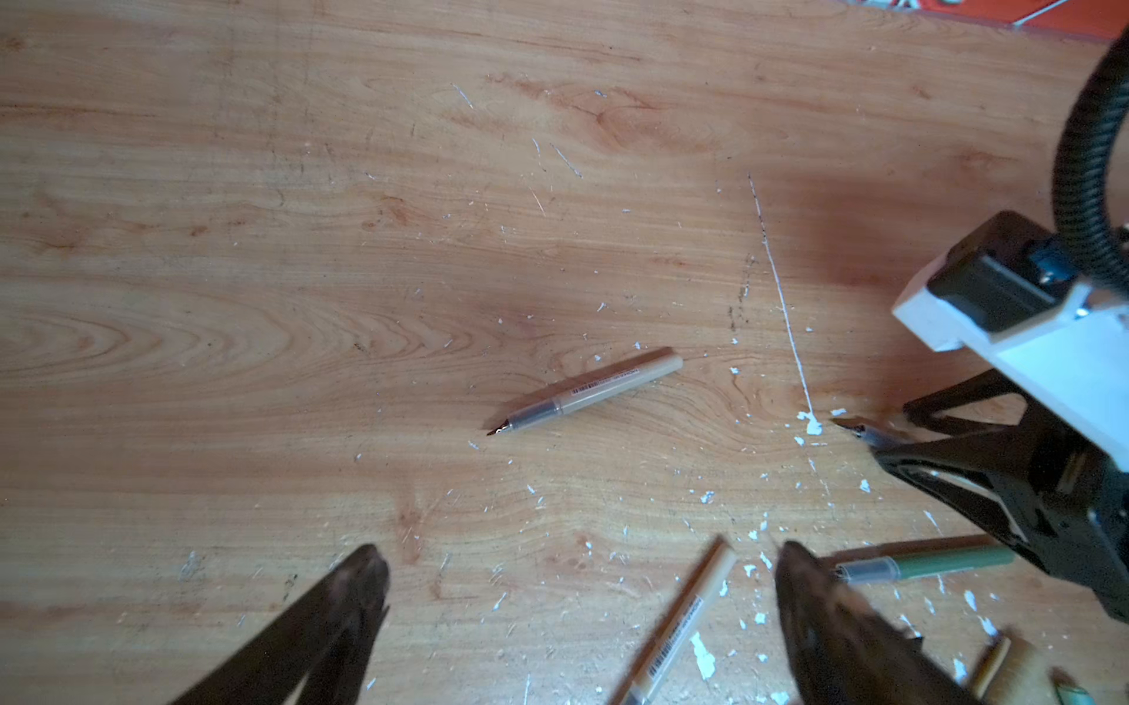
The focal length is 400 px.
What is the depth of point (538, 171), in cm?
27.9
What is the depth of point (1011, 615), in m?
0.233
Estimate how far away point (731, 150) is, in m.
0.304
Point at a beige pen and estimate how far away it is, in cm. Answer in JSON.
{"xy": [590, 391], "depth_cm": 23.2}
